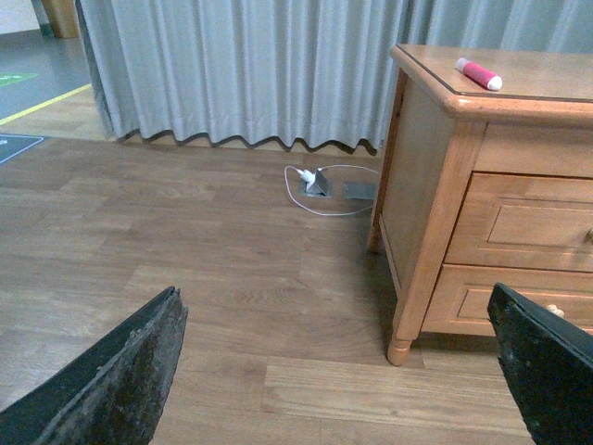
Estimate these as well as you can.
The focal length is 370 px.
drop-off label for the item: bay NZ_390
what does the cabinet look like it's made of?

wood

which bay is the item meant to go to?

NZ_390

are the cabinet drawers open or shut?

shut

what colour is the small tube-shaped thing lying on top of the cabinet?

pink and white

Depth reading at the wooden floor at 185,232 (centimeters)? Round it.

Close to 107 cm.

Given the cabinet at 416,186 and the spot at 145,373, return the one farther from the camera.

I think the cabinet at 416,186.

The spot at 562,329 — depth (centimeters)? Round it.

Roughly 8 cm from the viewpoint.

